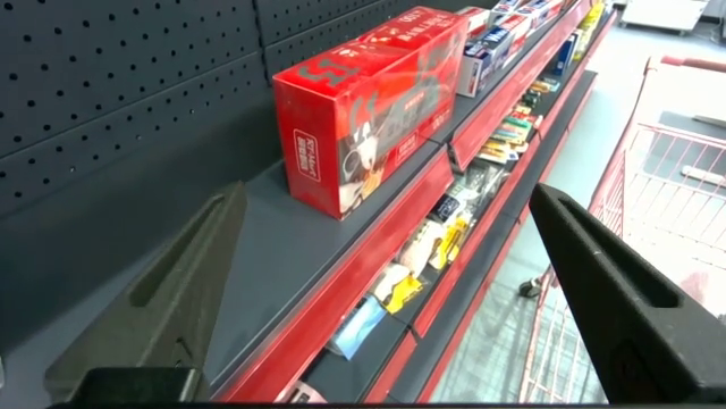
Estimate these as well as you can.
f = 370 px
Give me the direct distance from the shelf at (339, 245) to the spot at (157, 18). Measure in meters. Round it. It's about 0.37 m.
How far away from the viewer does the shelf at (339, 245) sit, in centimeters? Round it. Somewhere near 34 cm.
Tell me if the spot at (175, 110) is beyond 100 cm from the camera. no
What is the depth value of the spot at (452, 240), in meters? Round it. About 0.86 m from the camera.
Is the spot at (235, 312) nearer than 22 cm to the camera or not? no
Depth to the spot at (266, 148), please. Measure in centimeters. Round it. About 45 cm.
